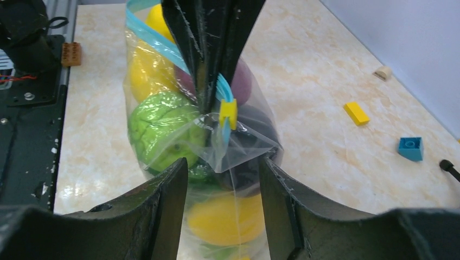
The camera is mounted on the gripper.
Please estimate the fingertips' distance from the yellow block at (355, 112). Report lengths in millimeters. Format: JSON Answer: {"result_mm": 400}
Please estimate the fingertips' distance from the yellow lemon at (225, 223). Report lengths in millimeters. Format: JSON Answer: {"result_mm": 77}
